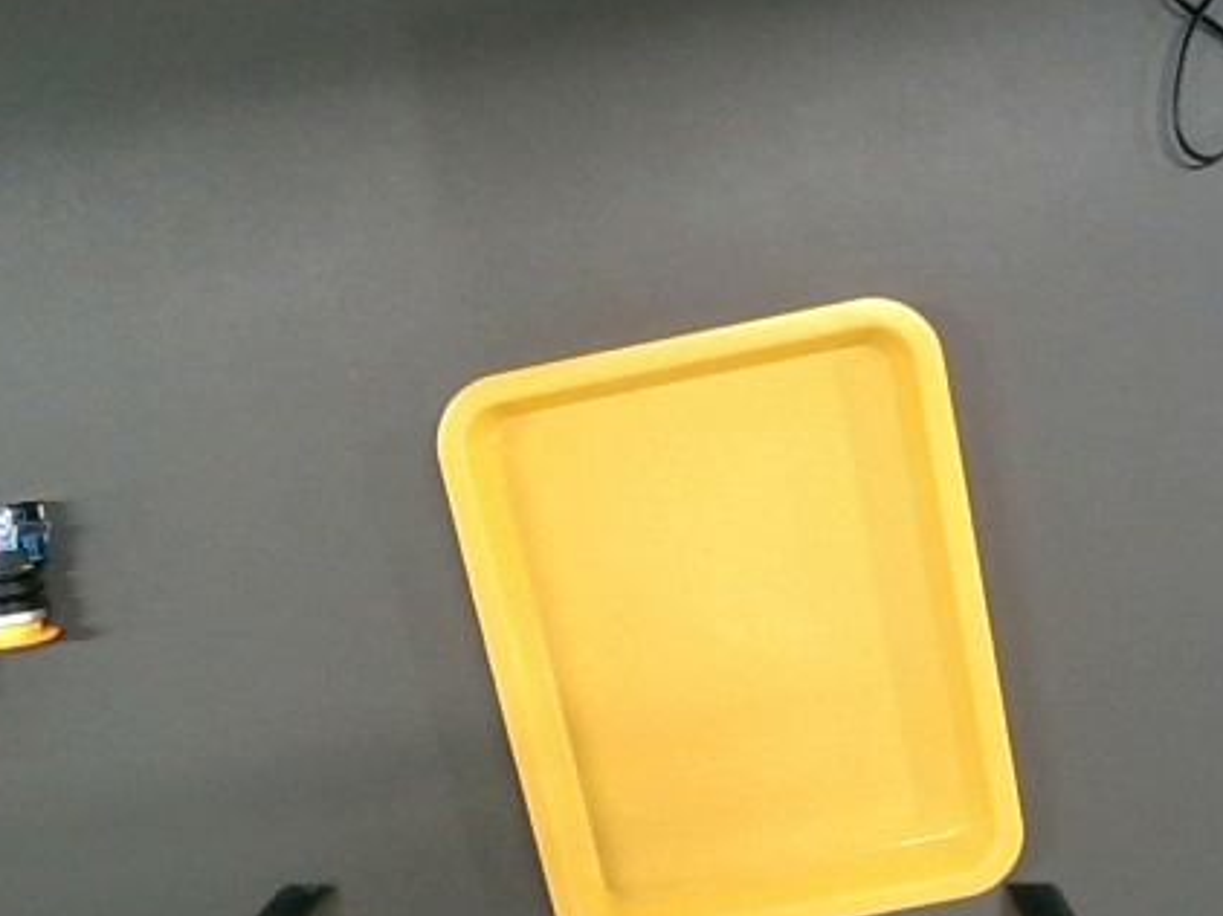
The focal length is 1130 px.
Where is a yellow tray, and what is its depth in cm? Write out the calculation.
Position in the image: (731, 627)
Edges: (498, 681), (984, 584)
Size in pixels = sqrt((984 - 498)^2 + (681 - 584)^2) = 496 px
True size ≈ 26.5 cm
Distance from the camera = focal length * true size / size in pixels = 1130 * 26.5 / 496 = 60.4 cm
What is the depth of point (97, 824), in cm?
65.6
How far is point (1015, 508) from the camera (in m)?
0.613
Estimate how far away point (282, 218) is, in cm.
59.4
